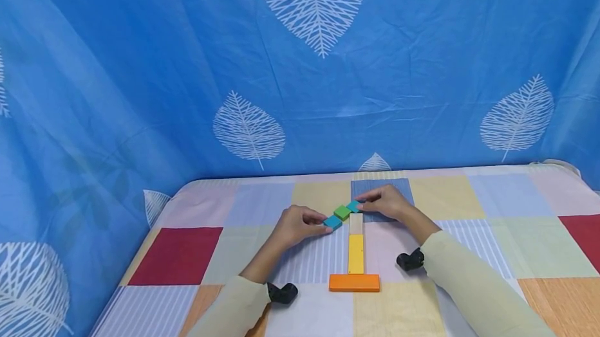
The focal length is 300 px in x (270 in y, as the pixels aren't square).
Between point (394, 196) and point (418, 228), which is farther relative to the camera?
point (394, 196)

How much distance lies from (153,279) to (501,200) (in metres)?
0.743

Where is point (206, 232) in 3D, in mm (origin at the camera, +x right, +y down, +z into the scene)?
(-203, 155, 720)

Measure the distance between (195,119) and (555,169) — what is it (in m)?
0.866

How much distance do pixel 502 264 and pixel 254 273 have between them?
0.445m

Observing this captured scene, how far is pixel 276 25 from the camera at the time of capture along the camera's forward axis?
0.518 meters

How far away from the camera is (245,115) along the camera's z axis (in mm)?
687

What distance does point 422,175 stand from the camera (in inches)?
28.92

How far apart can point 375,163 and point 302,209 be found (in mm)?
261

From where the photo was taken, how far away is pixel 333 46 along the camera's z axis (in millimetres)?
538

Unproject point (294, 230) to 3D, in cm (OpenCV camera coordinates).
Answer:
(-0.8, 13.1, 60.1)

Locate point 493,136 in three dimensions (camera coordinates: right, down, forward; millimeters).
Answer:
(458, -83, 661)

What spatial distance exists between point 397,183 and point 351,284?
0.974 feet

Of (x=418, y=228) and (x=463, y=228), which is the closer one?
(x=418, y=228)

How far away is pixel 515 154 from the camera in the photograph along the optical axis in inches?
27.56

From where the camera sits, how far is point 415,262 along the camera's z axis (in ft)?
1.712

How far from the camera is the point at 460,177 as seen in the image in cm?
70.8

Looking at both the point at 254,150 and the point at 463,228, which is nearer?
the point at 463,228

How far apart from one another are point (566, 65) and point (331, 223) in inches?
23.52

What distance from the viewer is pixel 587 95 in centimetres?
56.0

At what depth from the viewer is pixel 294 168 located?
81.8 centimetres
